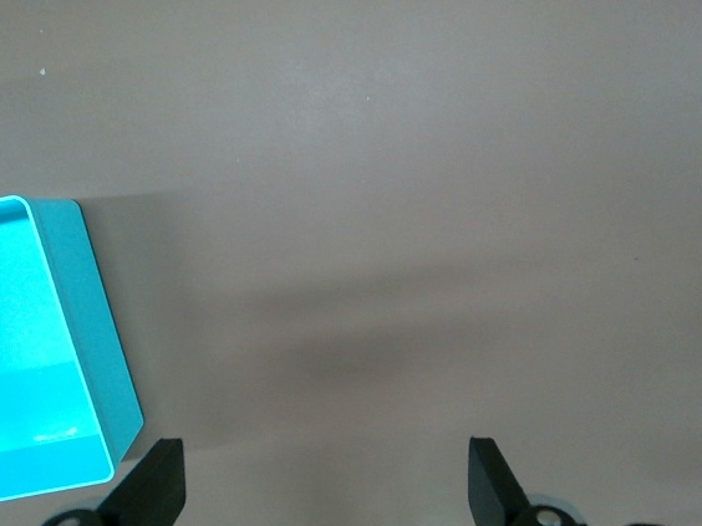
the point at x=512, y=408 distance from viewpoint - 61.9 centimetres.
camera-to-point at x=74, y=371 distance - 61.6 centimetres.
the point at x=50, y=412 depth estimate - 62.8 centimetres.
